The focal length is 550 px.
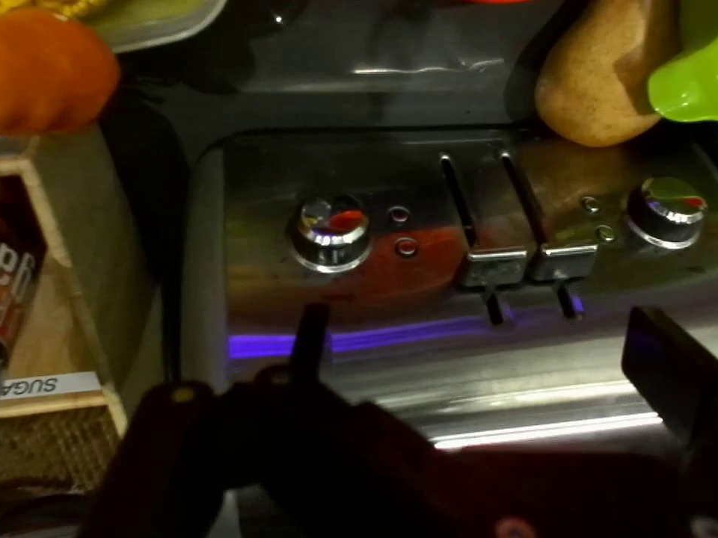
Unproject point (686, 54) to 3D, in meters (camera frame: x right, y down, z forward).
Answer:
(0.136, -0.089, 0.222)

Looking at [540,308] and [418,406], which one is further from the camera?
[540,308]

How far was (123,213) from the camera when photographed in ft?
1.053

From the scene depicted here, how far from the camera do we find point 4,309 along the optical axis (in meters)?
0.217

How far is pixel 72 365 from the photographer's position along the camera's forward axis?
0.306 metres

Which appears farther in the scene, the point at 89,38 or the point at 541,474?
the point at 89,38

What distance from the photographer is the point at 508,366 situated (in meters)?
0.218

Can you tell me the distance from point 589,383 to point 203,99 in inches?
9.37

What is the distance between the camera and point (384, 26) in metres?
0.280

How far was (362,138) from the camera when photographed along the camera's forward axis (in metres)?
0.292

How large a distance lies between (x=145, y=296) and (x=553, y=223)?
0.249m

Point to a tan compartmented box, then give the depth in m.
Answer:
(105, 246), 0.285 m

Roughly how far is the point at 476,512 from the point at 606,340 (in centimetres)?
18.1

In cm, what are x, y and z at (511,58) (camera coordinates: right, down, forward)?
(8.4, -11.6, 30.0)

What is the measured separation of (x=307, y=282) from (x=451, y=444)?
0.284 ft

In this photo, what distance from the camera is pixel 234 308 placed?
22.1cm

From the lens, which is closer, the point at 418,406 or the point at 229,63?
the point at 418,406

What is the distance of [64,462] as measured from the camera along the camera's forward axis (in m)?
0.300
